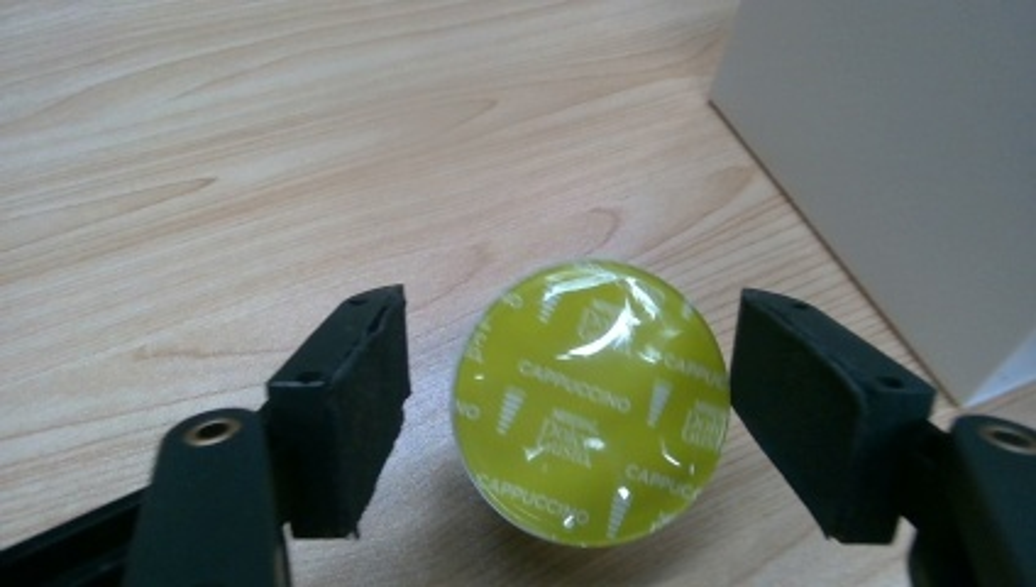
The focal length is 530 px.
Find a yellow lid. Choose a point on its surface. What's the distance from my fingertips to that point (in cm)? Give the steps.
Where the fingertips would meet: pixel (566, 324), depth: about 11.2 cm
Yellow lid: pixel (592, 397), depth: about 9.4 cm
Forward = object depth - fingertip depth = 9.4 - 11.2 = -1.8 cm
Right of the fingertips: about 0.3 cm
Down from the fingertips: about 1.2 cm
Total distance = sqrt(forward^2 + right^2 + down^2) = sqrt((-1.8)^2 + 0.3^2 + 1.2^2) = 2.2 cm
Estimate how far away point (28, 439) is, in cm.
12.7
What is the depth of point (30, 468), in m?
0.12
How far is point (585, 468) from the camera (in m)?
0.09
